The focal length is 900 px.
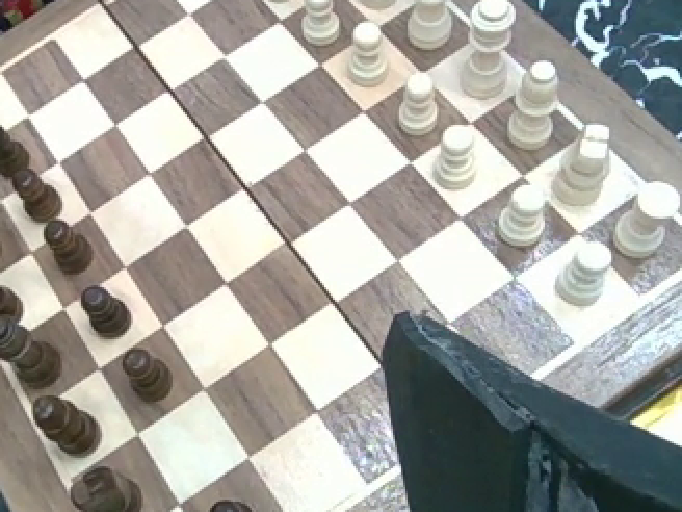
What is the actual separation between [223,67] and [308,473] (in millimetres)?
178

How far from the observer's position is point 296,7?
1.322 ft

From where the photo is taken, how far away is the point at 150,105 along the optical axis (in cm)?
38.5

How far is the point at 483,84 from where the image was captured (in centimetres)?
37.2

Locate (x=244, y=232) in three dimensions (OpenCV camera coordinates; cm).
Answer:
(-3.9, -1.0, 35.8)

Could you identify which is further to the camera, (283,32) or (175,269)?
(283,32)

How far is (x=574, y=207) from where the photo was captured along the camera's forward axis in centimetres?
35.7

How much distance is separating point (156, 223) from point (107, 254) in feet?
0.08

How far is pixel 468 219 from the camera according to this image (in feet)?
1.17

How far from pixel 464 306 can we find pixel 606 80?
11.2 centimetres

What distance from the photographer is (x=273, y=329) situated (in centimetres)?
34.2

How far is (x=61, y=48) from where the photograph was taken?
0.40 metres

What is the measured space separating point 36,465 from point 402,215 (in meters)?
0.17

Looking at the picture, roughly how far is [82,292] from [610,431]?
257mm

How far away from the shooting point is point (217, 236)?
14.12 inches

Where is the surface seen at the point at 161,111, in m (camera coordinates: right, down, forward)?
(-0.078, -0.063, 0.383)

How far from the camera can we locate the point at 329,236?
35.6cm

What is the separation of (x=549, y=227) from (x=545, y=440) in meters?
0.27

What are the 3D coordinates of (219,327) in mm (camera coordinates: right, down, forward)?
(-47, 27, 343)
